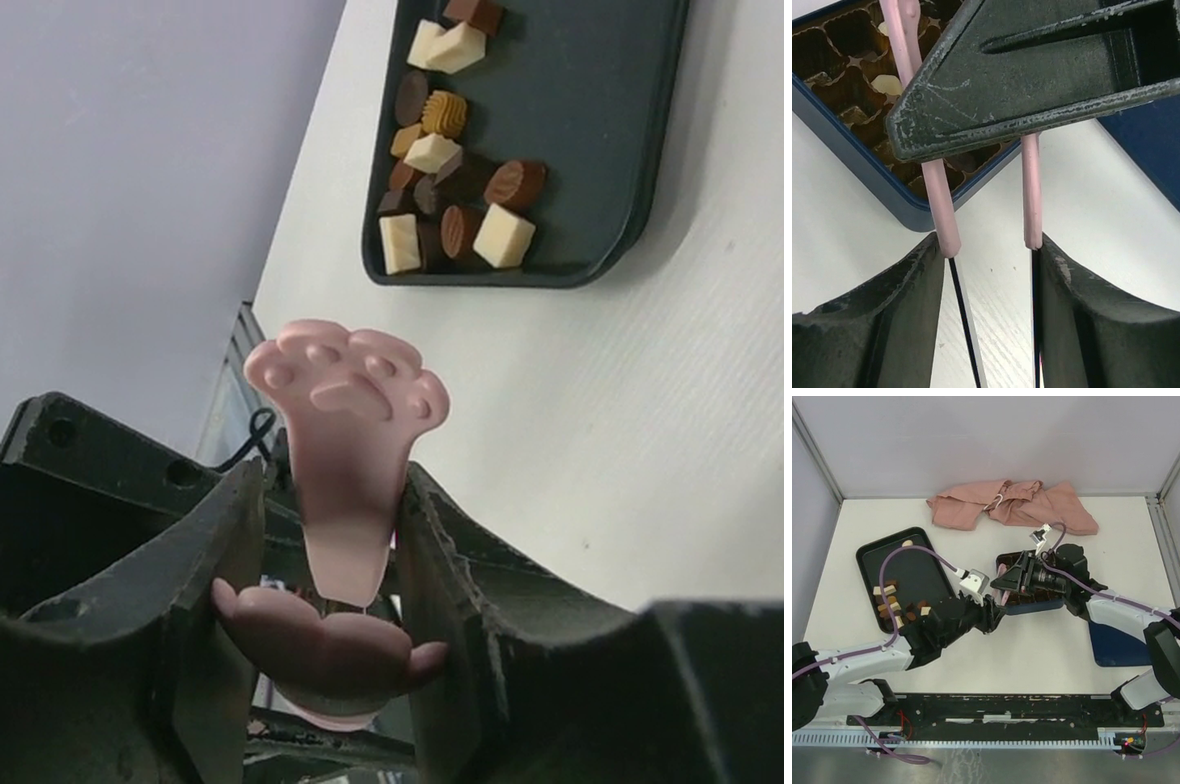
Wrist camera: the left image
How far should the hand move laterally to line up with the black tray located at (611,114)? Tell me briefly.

Roughly 13.0 centimeters to the right for the black tray located at (611,114).

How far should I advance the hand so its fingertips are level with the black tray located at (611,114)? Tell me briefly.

Around 22.7 centimeters forward.

